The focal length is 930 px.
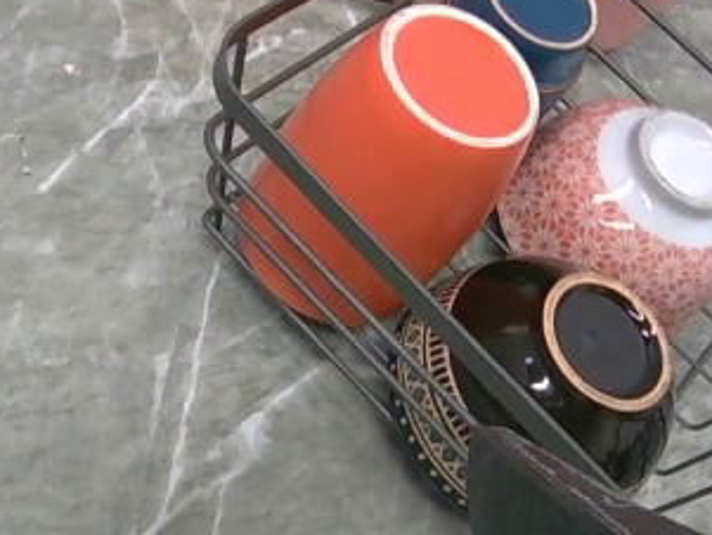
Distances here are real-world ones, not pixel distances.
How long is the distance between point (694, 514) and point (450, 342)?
0.212 metres

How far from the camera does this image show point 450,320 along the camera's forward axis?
0.902 feet

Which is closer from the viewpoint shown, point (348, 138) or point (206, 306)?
point (348, 138)

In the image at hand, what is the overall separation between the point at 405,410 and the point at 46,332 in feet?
0.458

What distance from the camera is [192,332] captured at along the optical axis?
14.45 inches

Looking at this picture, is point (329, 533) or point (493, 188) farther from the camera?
point (329, 533)

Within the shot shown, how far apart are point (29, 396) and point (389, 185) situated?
0.151 m

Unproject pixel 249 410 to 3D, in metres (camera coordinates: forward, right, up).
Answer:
(0.361, -0.042, -0.056)

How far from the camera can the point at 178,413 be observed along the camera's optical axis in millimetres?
348

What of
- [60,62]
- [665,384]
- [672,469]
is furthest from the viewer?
[672,469]

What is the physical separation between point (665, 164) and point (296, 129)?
16.6 centimetres

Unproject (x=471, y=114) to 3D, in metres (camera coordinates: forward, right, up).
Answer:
(0.300, 0.035, 0.047)

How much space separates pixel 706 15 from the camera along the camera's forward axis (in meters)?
0.621

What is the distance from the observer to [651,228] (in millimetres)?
397

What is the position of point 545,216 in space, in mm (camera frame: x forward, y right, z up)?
(410, 79, 21)

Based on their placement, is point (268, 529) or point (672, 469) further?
point (672, 469)

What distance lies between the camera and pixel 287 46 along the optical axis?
464mm

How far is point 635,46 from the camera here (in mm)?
576

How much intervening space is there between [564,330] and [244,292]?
0.427 ft

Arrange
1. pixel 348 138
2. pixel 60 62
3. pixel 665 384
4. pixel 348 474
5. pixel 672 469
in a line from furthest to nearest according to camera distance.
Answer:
pixel 672 469 > pixel 60 62 > pixel 348 474 > pixel 665 384 > pixel 348 138

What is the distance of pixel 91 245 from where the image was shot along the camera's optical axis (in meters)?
0.367

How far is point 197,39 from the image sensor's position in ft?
1.453

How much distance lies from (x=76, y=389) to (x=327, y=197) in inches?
5.13
